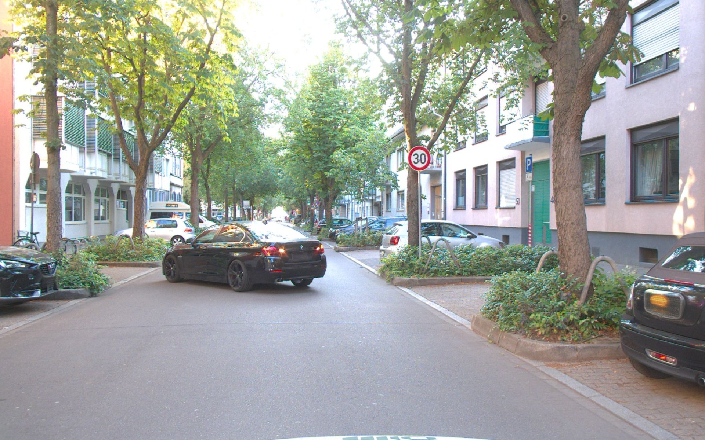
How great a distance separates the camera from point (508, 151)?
967 inches

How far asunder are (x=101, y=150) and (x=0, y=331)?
2390 centimetres

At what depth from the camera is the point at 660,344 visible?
5188 mm

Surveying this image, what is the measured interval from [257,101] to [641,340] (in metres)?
30.1

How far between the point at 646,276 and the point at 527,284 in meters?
1.99

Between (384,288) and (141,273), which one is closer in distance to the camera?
(384,288)

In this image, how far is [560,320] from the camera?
6.84 m

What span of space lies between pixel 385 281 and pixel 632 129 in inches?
309

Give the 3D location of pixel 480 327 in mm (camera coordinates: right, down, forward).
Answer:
(1697, 1476, 8222)

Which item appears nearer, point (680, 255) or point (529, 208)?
point (680, 255)

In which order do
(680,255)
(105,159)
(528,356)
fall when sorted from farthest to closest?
(105,159) → (528,356) → (680,255)

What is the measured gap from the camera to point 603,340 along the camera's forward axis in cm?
667

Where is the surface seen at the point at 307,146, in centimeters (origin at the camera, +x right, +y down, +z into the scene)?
(-349, -454, 4035)

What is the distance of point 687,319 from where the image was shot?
5.03m

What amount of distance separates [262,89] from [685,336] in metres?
28.2

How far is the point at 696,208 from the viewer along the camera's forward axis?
13480 mm

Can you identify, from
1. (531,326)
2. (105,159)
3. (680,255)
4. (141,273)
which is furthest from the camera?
(105,159)

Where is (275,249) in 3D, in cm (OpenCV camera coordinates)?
(-168, 64, 1198)

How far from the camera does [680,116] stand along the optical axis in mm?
14112

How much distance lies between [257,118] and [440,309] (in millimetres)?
28215

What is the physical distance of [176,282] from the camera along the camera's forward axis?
14437 mm

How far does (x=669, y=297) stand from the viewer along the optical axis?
17.1ft

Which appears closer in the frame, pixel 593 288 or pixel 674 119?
pixel 593 288
